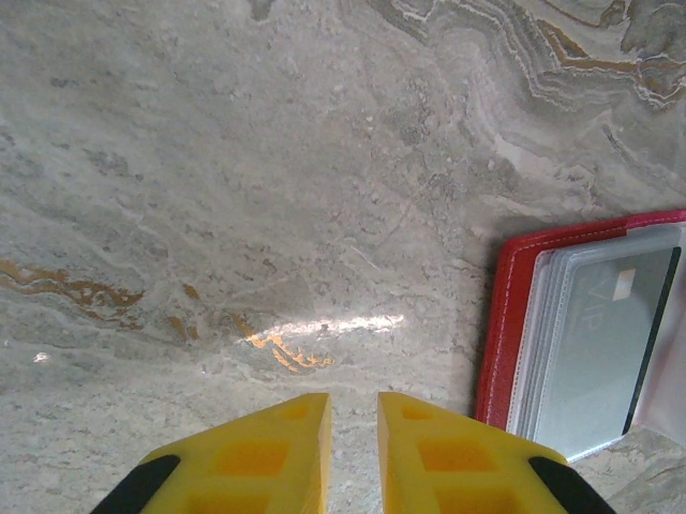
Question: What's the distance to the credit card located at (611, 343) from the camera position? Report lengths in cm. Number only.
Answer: 15.3

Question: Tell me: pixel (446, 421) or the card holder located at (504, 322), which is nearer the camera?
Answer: pixel (446, 421)

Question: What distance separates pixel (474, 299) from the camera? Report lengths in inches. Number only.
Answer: 5.3

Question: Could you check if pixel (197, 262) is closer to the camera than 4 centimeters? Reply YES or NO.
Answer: NO

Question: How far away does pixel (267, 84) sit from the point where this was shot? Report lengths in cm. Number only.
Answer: 9.2

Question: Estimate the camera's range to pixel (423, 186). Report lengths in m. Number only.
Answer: 0.115

